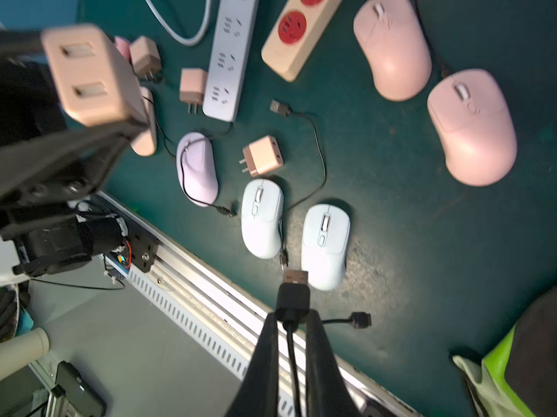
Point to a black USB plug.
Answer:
[294,286]

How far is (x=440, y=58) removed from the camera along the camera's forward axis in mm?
247

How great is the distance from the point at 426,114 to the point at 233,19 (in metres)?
0.27

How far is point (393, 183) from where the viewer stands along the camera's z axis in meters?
0.28

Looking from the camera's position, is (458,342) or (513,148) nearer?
(513,148)

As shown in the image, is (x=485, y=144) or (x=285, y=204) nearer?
(x=485, y=144)

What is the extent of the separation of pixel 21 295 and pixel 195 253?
63.8 cm

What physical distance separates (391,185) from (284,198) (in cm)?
14.4

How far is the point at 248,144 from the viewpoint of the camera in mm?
356

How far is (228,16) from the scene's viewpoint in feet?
1.00

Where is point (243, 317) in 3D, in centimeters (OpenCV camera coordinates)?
(-5.6, 16.4, 39.2)

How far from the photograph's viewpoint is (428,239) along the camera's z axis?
0.27 metres

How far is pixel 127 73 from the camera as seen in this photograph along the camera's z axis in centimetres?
11.7

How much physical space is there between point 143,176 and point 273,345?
0.47 metres

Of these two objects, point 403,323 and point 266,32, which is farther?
point 266,32

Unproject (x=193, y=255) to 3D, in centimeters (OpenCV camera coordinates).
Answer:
(-15.1, 7.7, 42.8)

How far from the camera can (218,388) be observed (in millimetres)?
430

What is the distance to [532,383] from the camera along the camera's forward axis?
23.2cm
